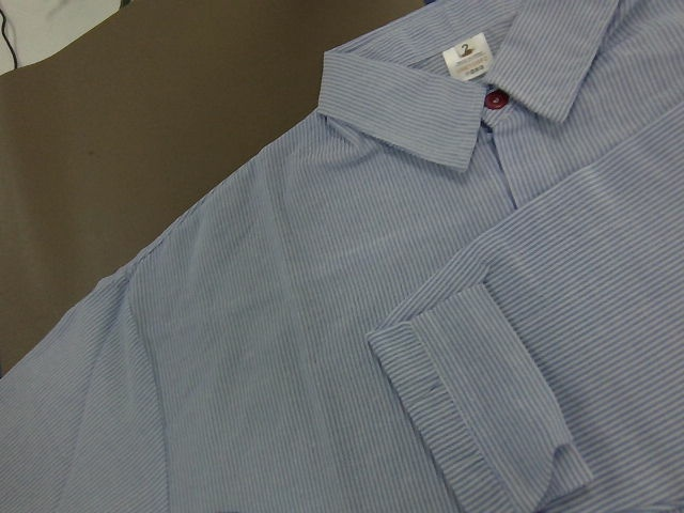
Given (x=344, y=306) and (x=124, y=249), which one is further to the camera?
(x=124, y=249)

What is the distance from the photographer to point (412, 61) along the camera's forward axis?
0.31 metres

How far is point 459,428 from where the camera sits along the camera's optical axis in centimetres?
24.5

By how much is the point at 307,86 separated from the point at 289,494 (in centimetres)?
25.3

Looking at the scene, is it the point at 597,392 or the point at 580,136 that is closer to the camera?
the point at 597,392

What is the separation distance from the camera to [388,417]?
263mm

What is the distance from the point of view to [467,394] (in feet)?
0.81

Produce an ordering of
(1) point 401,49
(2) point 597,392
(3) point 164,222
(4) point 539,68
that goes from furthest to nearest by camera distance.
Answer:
(3) point 164,222, (1) point 401,49, (4) point 539,68, (2) point 597,392

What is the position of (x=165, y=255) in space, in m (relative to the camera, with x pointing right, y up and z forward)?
(-0.123, -0.001, 0.341)

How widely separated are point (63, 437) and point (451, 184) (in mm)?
306

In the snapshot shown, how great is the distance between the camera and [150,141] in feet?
1.22

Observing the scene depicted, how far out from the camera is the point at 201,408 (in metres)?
0.30

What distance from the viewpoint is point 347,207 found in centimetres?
30.1

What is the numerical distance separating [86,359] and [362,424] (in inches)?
8.10

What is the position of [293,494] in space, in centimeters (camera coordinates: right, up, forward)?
(-2.7, -13.1, 27.1)

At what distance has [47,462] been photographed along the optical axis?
1.103ft

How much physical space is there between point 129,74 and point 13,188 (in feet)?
0.46

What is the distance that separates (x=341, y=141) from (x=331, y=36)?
8.1cm

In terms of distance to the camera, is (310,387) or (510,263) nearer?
(510,263)

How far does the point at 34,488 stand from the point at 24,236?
7.47 inches

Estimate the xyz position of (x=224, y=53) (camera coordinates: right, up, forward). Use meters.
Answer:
(-0.087, 0.148, 0.365)

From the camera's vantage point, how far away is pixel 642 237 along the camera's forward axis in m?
0.24

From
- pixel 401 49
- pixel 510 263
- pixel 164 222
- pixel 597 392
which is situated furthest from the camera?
pixel 164 222
